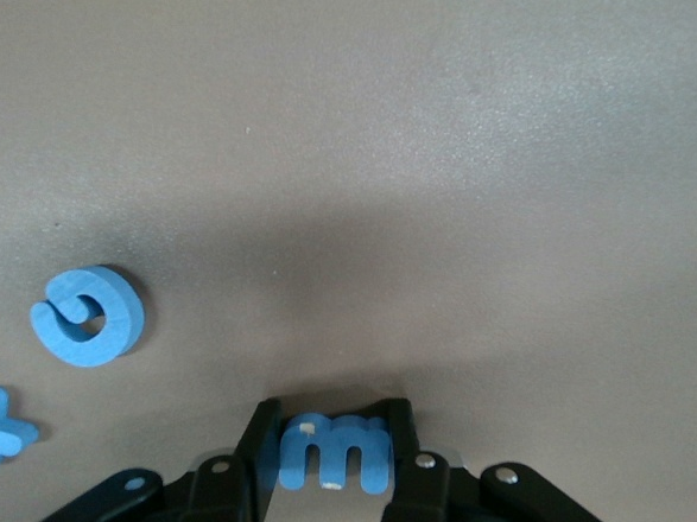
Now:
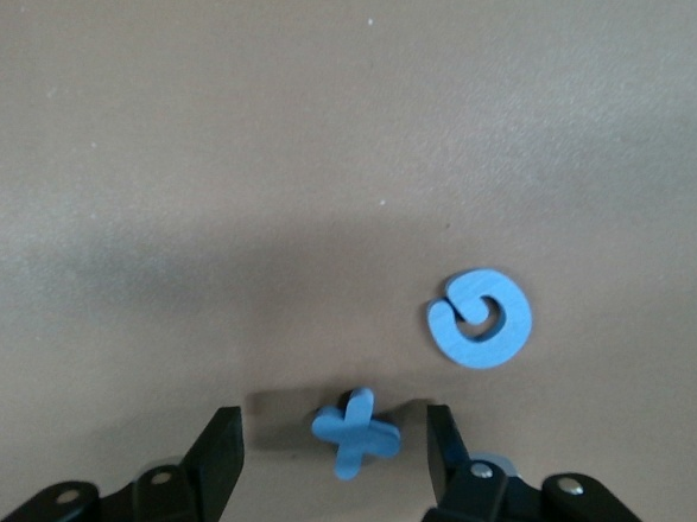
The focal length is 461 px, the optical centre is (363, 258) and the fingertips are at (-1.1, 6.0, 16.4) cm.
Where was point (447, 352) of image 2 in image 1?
[53, 352]
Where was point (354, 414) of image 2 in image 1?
out of view
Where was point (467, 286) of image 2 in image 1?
[62, 286]
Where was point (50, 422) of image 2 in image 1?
out of view
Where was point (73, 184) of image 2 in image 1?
out of view
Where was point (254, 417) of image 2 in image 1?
out of view
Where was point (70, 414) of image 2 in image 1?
out of view
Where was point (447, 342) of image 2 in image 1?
[51, 341]
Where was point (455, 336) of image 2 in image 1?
[59, 335]
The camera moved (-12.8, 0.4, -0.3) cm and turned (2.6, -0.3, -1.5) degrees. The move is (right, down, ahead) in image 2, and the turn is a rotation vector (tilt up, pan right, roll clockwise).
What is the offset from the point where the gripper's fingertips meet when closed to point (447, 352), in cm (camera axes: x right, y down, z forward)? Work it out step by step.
Same point in image 1: (53, 352)
Lens distortion: small
Without the rotation = (53, 352) rotated by (-2.6, 0.3, 1.5) degrees = (51, 365)
Disparity in x = 51 - 447 = -396 px
Pixels from centre = 51 - 363 = -312 px
Depth = (focal length * move right - pixels from centre * move ahead) / disparity = (461 * (-12.8) - (-312) * (-0.3)) / (-396) = (-5900.8 - 93.6) / (-396) = -5994.4 / (-396) = 15.1 cm
Right of the camera = (x - centre x) * depth / focal length = (447 - 363) * 15.1 / 461 = 2.8 cm
Down from the camera = (y - centre y) * depth / focal length = (352 - 258) * 15.1 / 461 = 3.1 cm
Offset = (right, down, depth) - fingertips = (2.8, 3.1, 15.1) - (-1.1, 6.0, 16.4) = (3.9, -2.9, -1.3) cm
Between the fingers? no
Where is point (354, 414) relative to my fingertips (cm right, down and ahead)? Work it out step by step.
Same point in image 1: out of view, so can't triangulate
Depth by eye ≈ 15.3 cm
Right of the camera = (x - centre x) * depth / focal length = (354 - 363) * 15.3 / 461 = -0.3 cm
Down from the camera = (y - centre y) * depth / focal length = (414 - 258) * 15.3 / 461 = 5.2 cm
Offset = (right, down, depth) - fingertips = (-0.3, 5.2, 15.3) - (-1.1, 6.0, 16.4) = (0.8, -0.8, -1.1) cm
Between the fingers? yes
